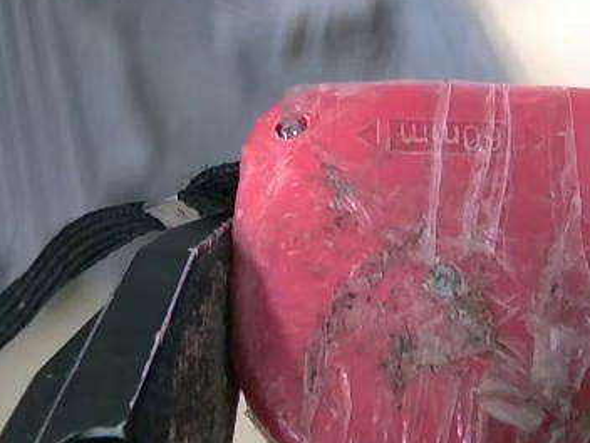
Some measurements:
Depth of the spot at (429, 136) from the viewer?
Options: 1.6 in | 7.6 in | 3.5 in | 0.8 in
3.5 in
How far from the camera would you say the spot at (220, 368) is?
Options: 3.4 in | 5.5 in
3.4 in
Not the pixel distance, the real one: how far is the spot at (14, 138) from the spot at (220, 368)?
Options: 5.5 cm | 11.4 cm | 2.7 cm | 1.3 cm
11.4 cm
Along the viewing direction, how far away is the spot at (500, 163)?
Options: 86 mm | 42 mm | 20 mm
86 mm
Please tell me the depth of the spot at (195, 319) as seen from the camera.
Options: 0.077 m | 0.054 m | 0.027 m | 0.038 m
0.077 m
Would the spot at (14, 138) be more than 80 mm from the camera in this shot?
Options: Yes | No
Yes
